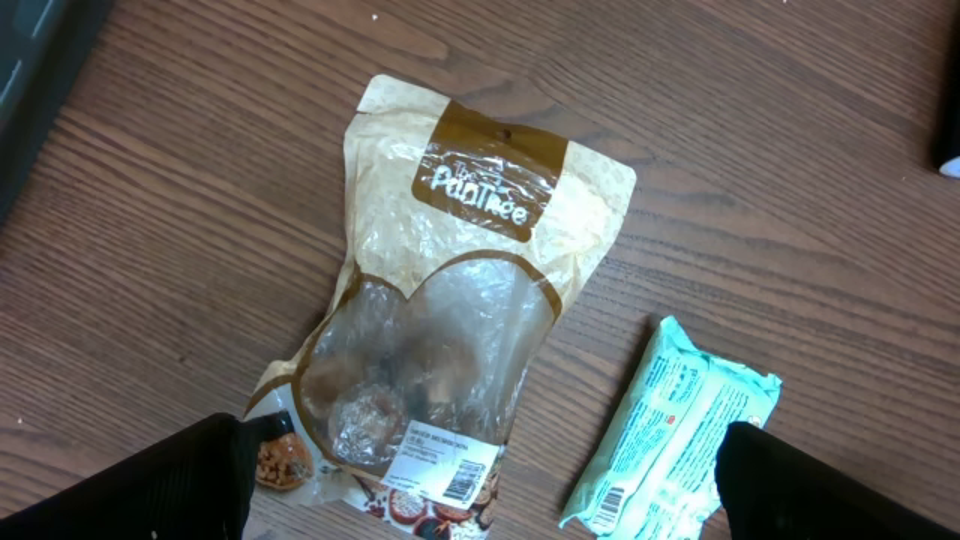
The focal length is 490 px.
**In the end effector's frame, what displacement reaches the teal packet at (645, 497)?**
You'd move 3.5 in right, 6.0 in down and 4.4 in forward.

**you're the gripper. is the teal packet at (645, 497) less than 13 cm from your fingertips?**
No

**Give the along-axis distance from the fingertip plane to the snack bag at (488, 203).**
6.8 in or so.

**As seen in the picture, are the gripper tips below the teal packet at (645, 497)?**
No.

